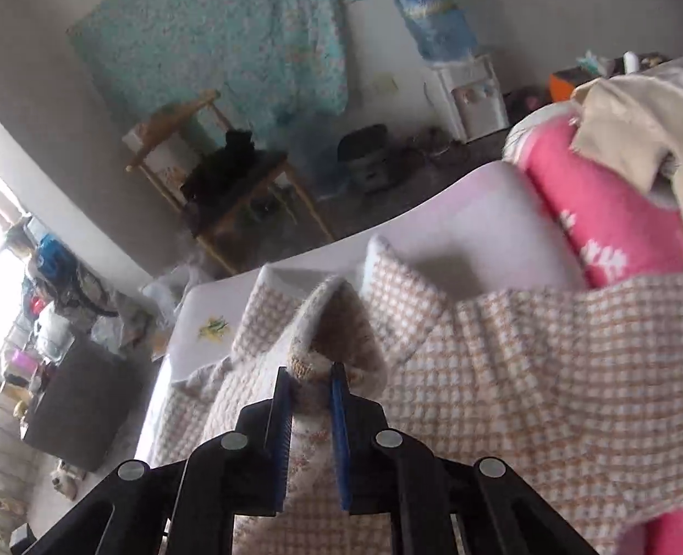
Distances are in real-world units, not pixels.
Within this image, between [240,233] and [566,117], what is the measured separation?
1438 millimetres

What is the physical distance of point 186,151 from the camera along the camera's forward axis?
1.386 meters

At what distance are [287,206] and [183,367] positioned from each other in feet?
4.348

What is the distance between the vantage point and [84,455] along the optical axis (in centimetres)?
101.2

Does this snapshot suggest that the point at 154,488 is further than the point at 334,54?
No

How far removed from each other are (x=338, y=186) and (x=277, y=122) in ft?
1.474

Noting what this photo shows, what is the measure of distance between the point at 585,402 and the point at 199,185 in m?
1.161

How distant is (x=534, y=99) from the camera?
4.352ft

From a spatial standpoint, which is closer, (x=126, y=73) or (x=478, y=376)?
(x=478, y=376)

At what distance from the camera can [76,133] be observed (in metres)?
1.073

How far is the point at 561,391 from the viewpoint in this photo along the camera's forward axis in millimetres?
203

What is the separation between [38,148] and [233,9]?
1014 millimetres

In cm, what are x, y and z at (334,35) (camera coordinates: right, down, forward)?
(-0.4, -105.7, 120.7)

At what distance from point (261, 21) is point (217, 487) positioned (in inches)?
63.55

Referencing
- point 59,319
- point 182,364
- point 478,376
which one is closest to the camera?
point 478,376

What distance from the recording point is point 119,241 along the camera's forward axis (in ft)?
4.084

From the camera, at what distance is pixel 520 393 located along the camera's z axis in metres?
0.221

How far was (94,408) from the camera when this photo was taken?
1.071 m

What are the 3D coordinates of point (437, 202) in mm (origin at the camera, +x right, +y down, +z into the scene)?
(134, -104, 452)

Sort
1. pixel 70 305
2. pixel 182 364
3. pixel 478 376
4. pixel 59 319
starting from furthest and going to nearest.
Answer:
1. pixel 70 305
2. pixel 59 319
3. pixel 182 364
4. pixel 478 376

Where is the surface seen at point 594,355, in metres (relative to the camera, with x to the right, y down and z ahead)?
(0.197, 0.056, 0.203)

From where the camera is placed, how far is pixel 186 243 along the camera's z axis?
1544 millimetres

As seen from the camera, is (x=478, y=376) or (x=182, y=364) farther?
(x=182, y=364)
